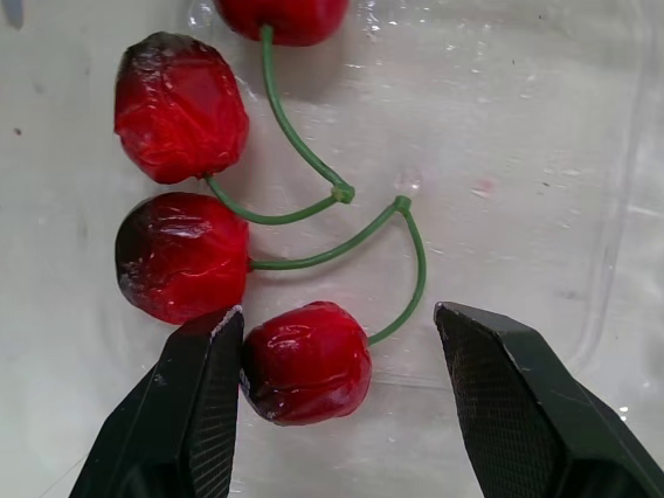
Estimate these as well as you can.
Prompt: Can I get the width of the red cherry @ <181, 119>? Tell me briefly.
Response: 0.026 m wide.

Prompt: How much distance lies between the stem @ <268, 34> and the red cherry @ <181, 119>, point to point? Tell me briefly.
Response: Just about 0.028 m.

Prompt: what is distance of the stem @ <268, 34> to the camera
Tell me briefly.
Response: About 0.097 m from the camera.

